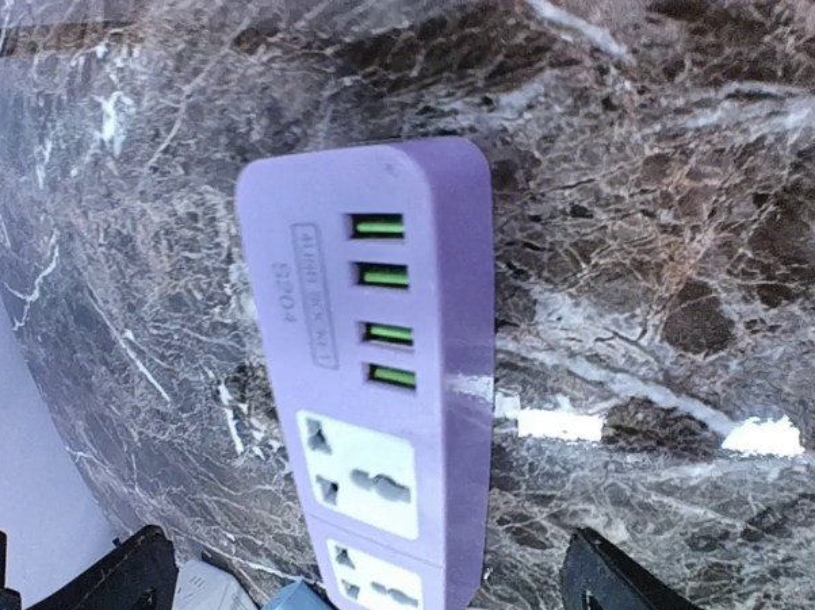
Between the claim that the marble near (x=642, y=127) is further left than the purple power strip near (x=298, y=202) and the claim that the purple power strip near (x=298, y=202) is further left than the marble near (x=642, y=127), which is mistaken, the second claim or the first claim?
the first claim
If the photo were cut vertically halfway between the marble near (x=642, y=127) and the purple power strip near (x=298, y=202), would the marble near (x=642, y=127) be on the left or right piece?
right
